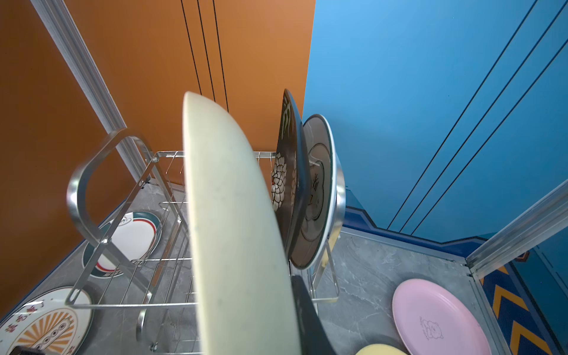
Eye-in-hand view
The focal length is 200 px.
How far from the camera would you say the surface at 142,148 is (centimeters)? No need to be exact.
35 centimeters
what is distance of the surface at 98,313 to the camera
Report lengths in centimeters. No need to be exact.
48 centimeters
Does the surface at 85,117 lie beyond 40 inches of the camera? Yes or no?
no
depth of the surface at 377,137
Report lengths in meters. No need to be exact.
0.48 meters
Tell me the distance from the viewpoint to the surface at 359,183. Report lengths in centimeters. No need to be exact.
57 centimeters
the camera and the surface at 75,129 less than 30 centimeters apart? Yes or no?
no
